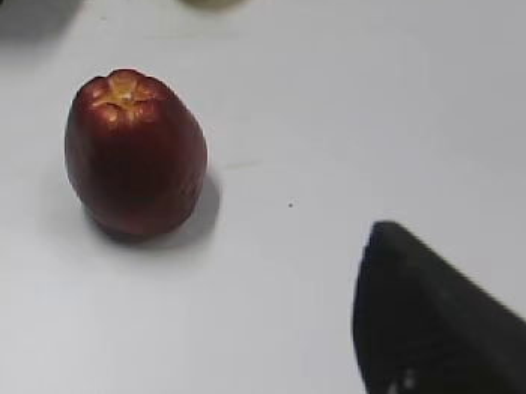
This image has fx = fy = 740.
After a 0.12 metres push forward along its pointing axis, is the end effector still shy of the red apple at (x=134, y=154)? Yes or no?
Yes
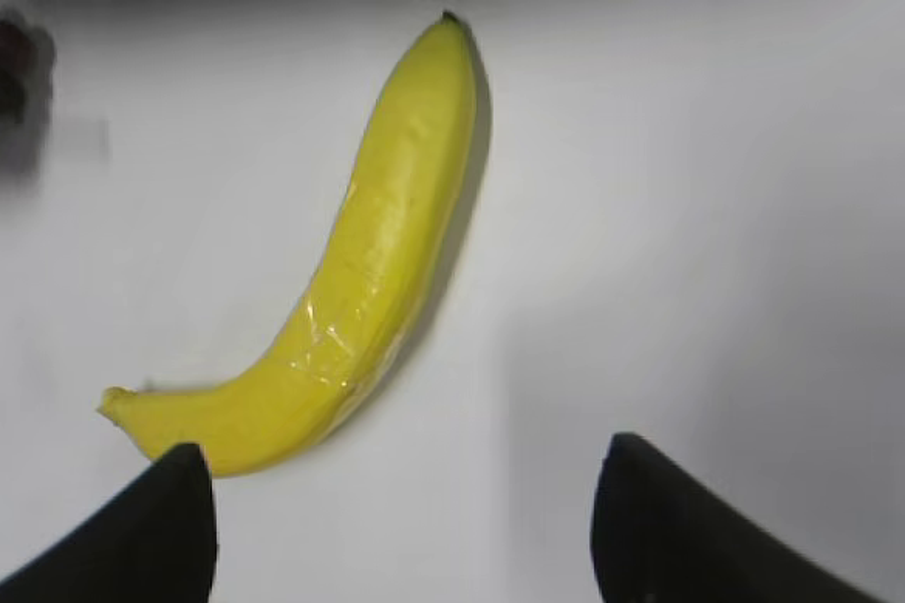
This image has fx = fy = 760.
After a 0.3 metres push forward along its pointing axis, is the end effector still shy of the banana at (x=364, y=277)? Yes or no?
No
